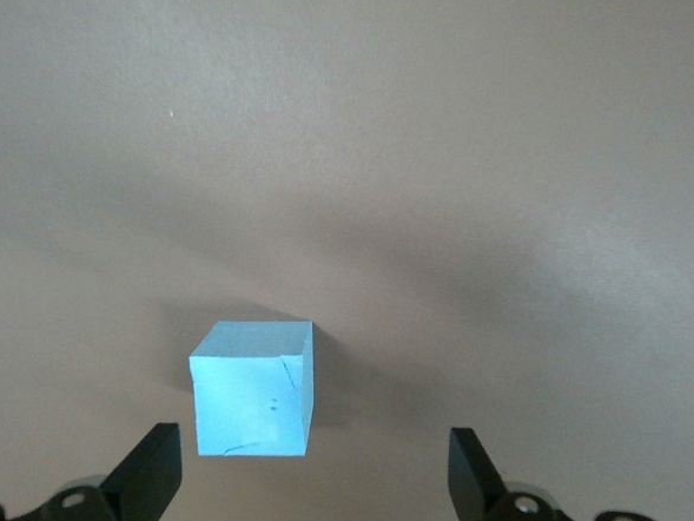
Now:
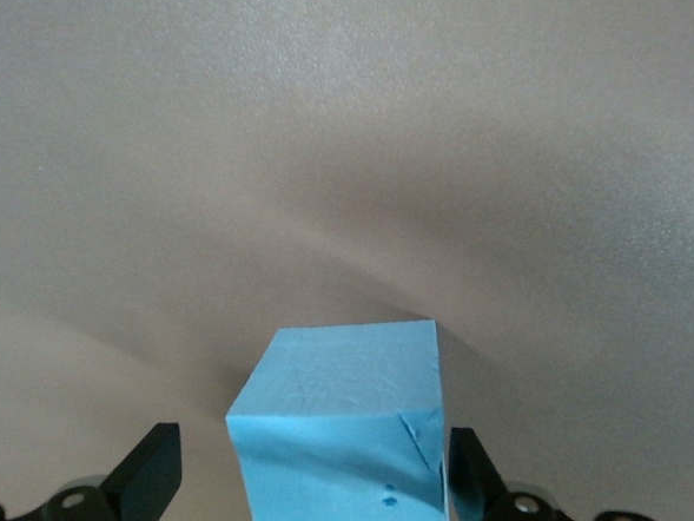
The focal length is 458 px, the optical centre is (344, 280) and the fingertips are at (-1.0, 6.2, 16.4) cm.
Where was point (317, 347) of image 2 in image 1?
[241, 330]
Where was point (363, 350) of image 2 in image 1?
[267, 333]
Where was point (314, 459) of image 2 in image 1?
[235, 382]
